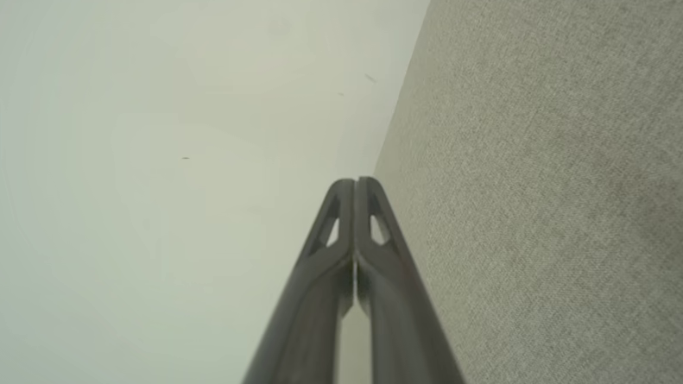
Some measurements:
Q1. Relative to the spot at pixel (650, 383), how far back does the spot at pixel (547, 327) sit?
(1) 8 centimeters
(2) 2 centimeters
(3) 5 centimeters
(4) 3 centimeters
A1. (3) 5 centimeters

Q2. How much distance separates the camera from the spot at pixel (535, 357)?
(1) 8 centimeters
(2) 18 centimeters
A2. (2) 18 centimeters

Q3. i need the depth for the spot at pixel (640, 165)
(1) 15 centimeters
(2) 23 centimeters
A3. (1) 15 centimeters

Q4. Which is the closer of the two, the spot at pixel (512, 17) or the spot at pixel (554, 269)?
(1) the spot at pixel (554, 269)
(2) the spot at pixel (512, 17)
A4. (1) the spot at pixel (554, 269)

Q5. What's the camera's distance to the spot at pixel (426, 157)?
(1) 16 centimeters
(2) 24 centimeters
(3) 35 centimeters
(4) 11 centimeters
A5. (3) 35 centimeters

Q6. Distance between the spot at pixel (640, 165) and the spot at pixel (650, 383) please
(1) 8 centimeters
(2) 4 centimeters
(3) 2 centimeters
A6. (1) 8 centimeters

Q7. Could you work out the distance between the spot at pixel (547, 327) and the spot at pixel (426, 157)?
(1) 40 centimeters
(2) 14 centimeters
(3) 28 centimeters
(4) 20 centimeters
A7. (4) 20 centimeters

